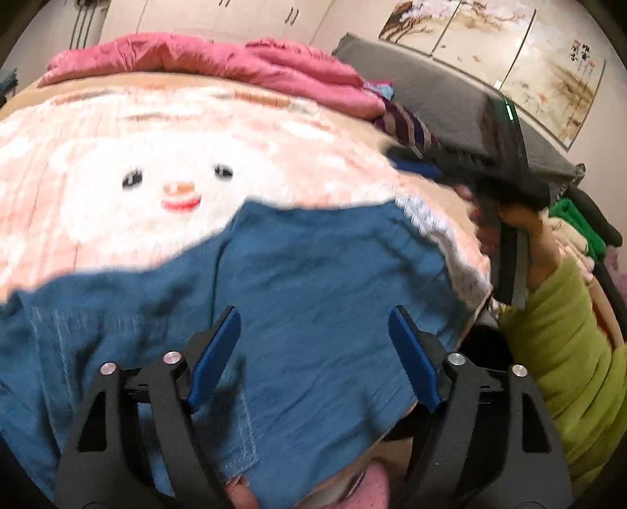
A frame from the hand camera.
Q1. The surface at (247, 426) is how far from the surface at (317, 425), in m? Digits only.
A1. 0.045

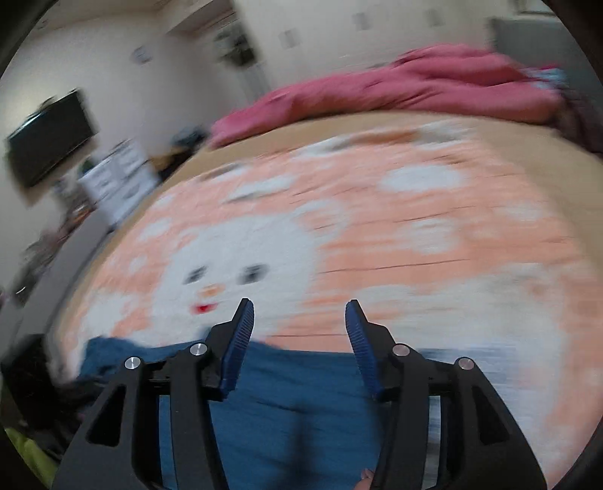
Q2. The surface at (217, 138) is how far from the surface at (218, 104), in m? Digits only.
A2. 2.405

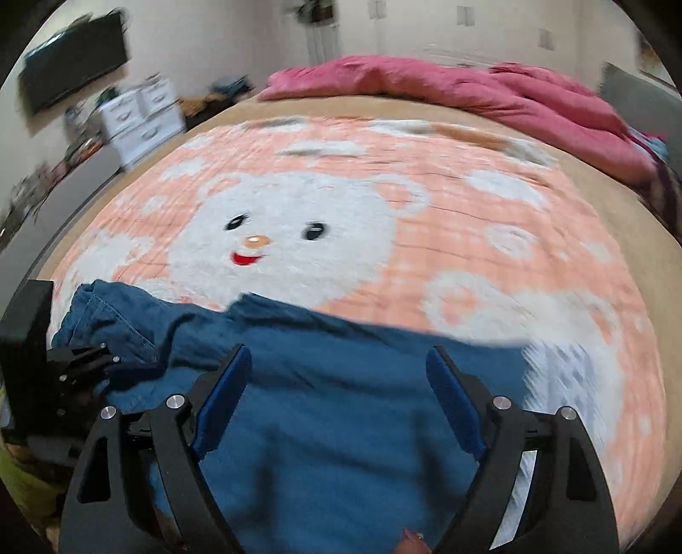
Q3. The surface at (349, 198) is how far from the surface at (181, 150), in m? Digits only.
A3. 0.591

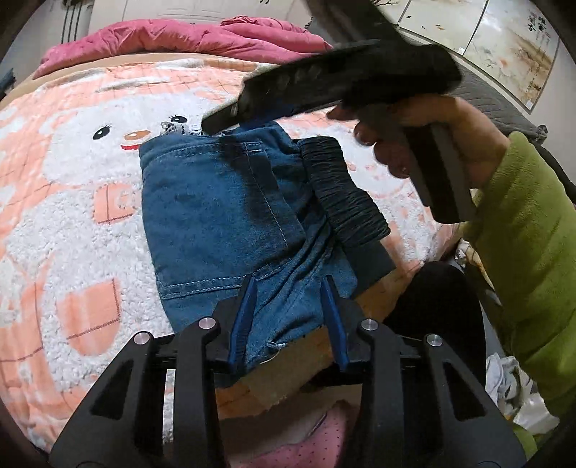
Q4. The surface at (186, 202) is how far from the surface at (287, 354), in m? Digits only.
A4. 0.123

